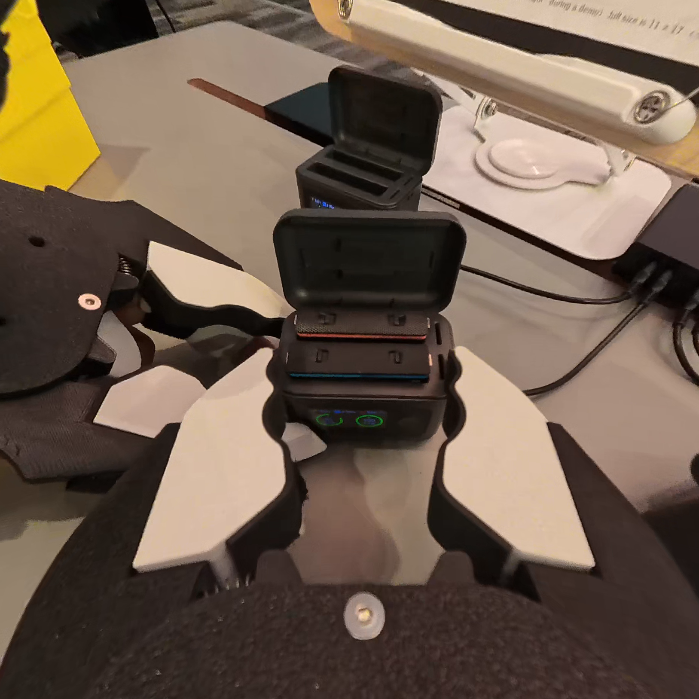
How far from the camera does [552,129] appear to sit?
37.9 centimetres

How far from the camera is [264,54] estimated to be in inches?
19.54

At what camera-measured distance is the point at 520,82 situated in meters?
0.17

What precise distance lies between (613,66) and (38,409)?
261 mm

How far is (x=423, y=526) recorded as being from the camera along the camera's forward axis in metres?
0.15

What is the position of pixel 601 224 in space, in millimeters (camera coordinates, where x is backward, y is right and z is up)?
(-268, 198, 97)

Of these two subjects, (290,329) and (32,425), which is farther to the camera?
(290,329)

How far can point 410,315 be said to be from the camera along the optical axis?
0.15 m

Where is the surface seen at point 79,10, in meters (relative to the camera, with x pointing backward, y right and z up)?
(-0.484, -0.337, 0.424)

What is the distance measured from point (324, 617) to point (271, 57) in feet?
2.03

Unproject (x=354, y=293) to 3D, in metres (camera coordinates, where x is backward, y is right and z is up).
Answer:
(-0.165, 0.003, 0.026)

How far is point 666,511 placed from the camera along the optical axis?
0.422ft

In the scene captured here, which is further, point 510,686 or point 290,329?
point 290,329

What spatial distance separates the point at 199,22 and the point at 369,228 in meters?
3.76

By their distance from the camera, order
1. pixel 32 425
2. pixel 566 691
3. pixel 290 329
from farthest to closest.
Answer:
1. pixel 290 329
2. pixel 32 425
3. pixel 566 691

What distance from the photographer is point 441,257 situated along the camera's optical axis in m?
0.15

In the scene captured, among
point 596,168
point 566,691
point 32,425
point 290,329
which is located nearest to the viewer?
point 566,691

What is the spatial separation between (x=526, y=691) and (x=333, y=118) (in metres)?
0.29

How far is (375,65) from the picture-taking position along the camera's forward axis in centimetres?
229.5

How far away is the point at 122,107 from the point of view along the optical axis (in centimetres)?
40.4

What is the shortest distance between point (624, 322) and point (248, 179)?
0.31 m

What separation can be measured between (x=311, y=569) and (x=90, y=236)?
15.2 centimetres
